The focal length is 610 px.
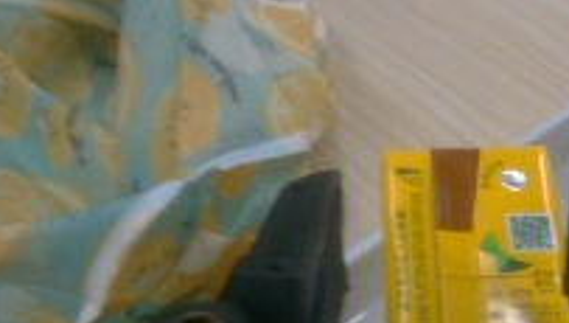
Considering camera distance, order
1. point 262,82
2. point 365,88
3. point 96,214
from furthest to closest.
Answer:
1. point 365,88
2. point 262,82
3. point 96,214

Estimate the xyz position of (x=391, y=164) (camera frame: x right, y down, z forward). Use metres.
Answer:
(0.025, 0.001, 0.140)

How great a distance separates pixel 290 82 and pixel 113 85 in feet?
0.438

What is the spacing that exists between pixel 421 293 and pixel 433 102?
201 mm

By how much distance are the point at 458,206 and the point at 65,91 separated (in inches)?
9.84

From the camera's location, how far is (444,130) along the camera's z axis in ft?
0.965

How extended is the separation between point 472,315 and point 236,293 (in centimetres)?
6.0

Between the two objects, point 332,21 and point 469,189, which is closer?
point 469,189

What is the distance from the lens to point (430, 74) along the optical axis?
32.0cm

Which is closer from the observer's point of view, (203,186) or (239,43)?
(203,186)

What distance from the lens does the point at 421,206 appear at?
0.133 m

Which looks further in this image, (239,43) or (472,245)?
(239,43)

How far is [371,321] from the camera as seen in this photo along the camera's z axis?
231mm

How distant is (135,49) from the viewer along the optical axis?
250mm

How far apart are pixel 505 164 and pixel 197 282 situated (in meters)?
0.119

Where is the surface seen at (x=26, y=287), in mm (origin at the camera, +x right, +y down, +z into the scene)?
(-75, 38, 198)

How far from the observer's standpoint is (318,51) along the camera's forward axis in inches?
10.06

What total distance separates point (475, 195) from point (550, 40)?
0.237 metres

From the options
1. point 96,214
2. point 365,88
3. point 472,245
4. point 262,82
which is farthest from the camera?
point 365,88

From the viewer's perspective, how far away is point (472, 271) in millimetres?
121

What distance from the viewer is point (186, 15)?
0.783 ft

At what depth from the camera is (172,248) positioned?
0.202m

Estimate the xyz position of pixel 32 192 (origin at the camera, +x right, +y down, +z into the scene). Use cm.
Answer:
(-9.4, 1.2, 25.4)
